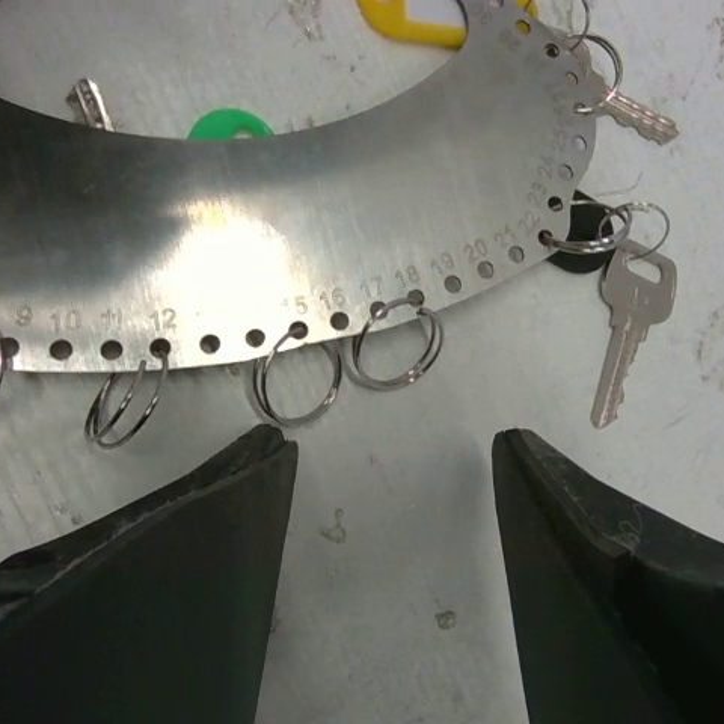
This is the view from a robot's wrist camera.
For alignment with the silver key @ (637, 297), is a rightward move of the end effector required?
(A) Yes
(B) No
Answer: A
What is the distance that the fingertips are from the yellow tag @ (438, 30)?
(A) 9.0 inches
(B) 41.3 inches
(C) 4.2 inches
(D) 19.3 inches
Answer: C
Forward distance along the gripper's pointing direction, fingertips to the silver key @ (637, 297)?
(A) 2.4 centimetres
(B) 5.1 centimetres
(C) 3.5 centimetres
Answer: B
